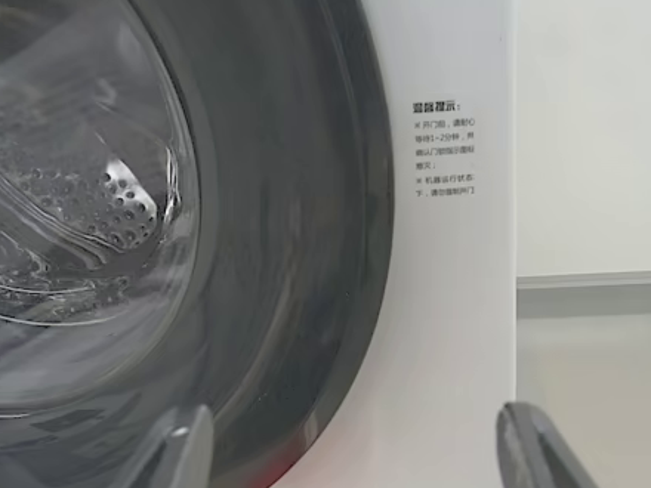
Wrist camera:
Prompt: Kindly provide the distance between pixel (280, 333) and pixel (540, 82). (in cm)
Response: 71.4

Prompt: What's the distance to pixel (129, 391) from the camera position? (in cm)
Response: 43.7

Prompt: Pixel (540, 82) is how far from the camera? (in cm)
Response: 99.4

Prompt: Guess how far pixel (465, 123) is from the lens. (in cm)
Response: 37.4

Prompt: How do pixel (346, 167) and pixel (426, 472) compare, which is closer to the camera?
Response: pixel (346, 167)

